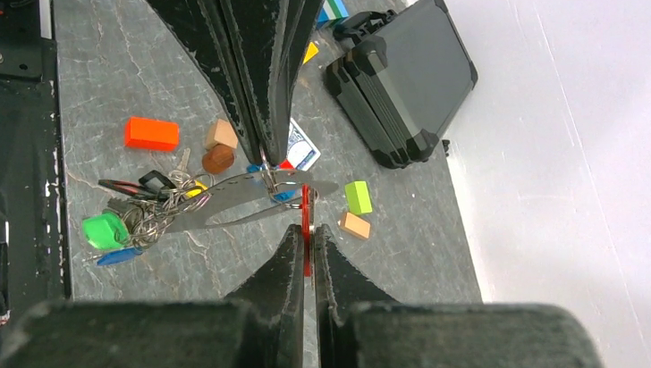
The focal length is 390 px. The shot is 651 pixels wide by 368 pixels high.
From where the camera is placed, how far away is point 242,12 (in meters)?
0.099

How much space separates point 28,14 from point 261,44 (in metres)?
0.404

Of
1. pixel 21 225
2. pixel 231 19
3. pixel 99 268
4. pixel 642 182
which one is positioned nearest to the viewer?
pixel 231 19

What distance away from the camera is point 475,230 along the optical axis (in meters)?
0.818

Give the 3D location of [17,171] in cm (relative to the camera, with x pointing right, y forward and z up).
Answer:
(-27.9, 33.9, 1.1)

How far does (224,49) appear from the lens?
0.360 ft

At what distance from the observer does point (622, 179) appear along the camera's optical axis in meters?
0.644

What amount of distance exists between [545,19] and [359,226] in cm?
52.8

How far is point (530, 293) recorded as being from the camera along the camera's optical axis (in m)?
0.744

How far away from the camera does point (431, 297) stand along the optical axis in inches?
26.66

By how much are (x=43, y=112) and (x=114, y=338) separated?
1.411ft

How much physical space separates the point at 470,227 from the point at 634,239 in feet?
0.881

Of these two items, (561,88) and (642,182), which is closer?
(642,182)

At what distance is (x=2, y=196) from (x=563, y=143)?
81.1cm

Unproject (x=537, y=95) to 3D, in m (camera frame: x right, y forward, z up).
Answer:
(0.399, 0.735, 0.167)

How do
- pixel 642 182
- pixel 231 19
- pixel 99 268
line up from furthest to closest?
pixel 642 182 → pixel 99 268 → pixel 231 19

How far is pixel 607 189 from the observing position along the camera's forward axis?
658 millimetres

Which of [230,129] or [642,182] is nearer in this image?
[230,129]

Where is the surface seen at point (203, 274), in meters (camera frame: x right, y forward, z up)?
(-0.136, 0.426, -0.101)

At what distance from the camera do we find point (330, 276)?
0.308 ft

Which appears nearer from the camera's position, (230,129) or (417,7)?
(230,129)

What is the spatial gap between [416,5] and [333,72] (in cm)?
22.3

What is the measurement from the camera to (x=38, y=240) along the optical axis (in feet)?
1.105
